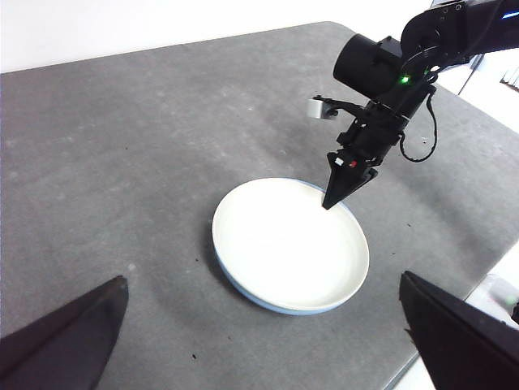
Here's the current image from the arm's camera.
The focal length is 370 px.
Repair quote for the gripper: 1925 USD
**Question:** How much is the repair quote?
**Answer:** 1925 USD

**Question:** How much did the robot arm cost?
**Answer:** The photo doesn't show what the robot arm cost.

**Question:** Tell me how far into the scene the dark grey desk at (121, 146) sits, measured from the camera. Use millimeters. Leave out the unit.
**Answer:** 599

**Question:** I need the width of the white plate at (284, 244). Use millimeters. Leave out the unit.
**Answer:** 208

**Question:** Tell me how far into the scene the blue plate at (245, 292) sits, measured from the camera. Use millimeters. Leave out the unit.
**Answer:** 430

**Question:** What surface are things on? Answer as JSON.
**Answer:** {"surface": "dark grey tabletop"}

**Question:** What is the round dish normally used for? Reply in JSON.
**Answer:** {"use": "serving or holding food"}

